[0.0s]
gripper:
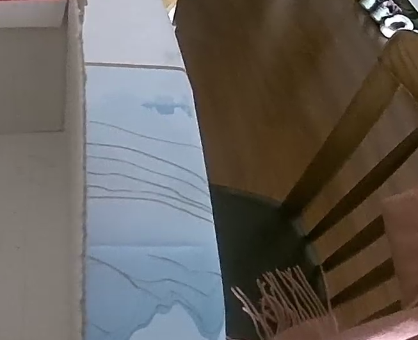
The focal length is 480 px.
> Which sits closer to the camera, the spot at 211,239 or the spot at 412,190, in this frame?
It's the spot at 211,239.
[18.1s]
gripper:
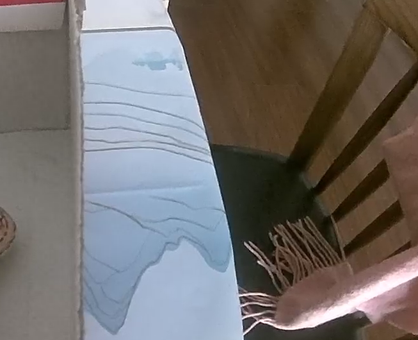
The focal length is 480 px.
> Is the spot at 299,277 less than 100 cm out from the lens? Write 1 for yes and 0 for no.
1
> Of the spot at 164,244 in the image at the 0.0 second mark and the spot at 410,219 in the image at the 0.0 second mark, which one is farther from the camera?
The farther one is the spot at 410,219 in the image at the 0.0 second mark.
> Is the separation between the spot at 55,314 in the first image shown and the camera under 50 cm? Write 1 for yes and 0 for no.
1
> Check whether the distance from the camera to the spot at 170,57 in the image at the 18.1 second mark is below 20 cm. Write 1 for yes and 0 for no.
0
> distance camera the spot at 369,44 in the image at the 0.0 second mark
Looks like 199 cm.
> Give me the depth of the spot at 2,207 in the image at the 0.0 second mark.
Depth: 23 cm.
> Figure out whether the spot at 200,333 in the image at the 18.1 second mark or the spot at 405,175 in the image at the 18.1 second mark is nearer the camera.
Going with the spot at 200,333 in the image at the 18.1 second mark.
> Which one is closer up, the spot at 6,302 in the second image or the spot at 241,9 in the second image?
The spot at 6,302 in the second image is closer.
